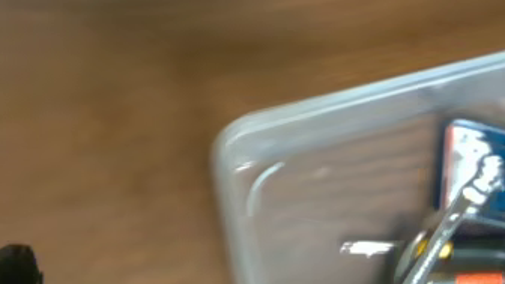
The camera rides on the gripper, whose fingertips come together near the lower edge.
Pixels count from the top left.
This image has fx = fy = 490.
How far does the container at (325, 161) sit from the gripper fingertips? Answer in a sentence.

From the end effector fingertips to the container at (325, 161) it is 26.2 centimetres.

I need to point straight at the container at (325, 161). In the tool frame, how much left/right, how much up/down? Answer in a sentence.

The alignment correction needed for the container at (325, 161) in the gripper's own frame is 3.5 centimetres right and 12.2 centimetres down.

